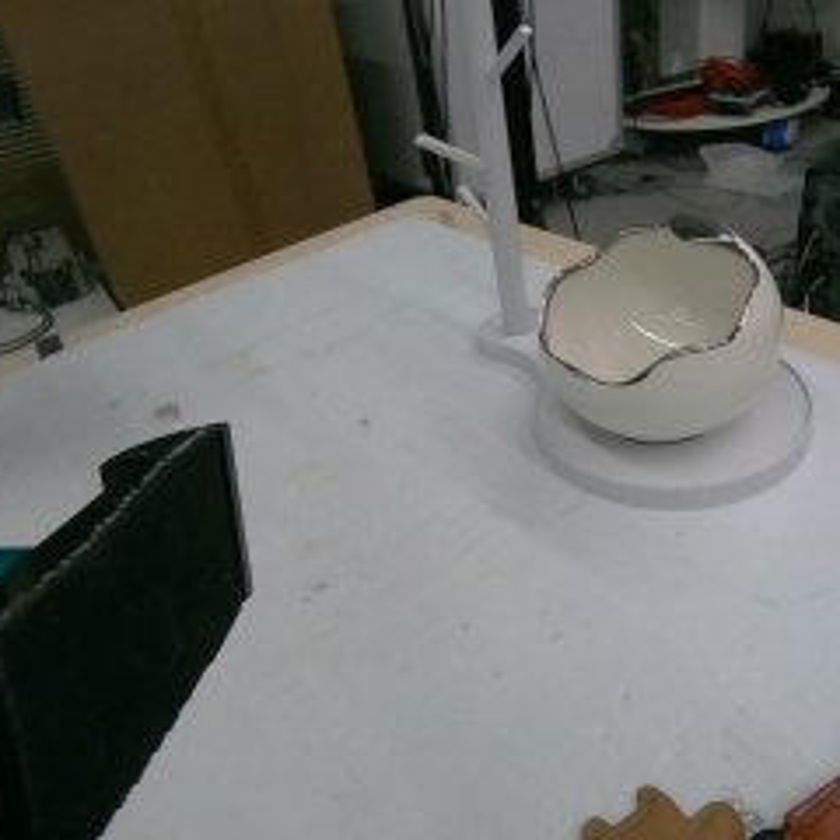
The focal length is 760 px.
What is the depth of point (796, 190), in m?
2.484
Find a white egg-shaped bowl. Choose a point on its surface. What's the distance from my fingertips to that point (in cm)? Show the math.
Where the fingertips would meet: at (580, 463), depth: about 11.2 cm
White egg-shaped bowl: at (663, 313), depth: about 46.3 cm
Ahead = object depth - fingertip depth = 46.3 - 11.2 = 35.1 cm
Right of the fingertips: about 7.8 cm
Down from the fingertips: about -7.1 cm
Total distance = sqrt(ahead^2 + right^2 + down^2) = sqrt(35.1^2 + 7.8^2 + (-7.1)^2) = 36.7 cm
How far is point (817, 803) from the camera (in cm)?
26.4
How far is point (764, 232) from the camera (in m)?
2.260
